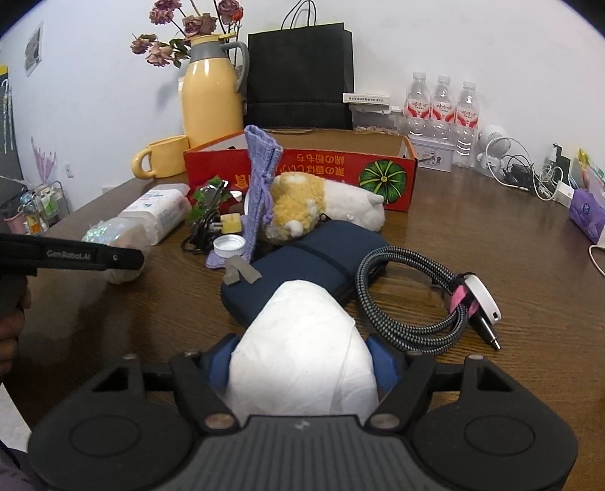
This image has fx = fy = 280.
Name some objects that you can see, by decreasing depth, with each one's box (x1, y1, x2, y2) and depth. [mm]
1. black paper bag: [247, 23, 354, 129], 538 mm
2. clear water bottle: [404, 72, 431, 136], 536 mm
3. clear water bottle: [428, 76, 456, 141], 525 mm
4. yellow mug: [131, 135, 190, 179], 502 mm
5. clear water bottle: [453, 81, 479, 167], 497 mm
6. yellow thermos jug: [182, 34, 249, 148], 492 mm
7. red cardboard box: [185, 129, 417, 212], 308 mm
8. plush toy: [262, 172, 385, 244], 234 mm
9. purple knitted strap: [260, 176, 273, 225], 196 mm
10. coiled braided cable: [356, 246, 468, 356], 155 mm

